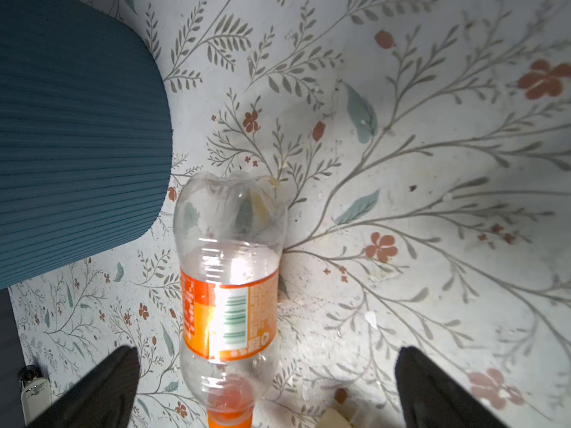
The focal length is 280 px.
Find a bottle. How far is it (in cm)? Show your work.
Location: (239, 373)
Edge pixels: (183, 306), (276, 309)
Size in the image = sqrt((276 - 183)^2 + (309 - 306)^2) = 93 px
Actual size: about 5.0 cm
Depth = focal length * actual size / size in the image = 280 * 5.0 / 93 = 15.1 cm
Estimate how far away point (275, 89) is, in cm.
16.7
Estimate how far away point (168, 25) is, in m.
0.208
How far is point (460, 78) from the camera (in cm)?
11.9
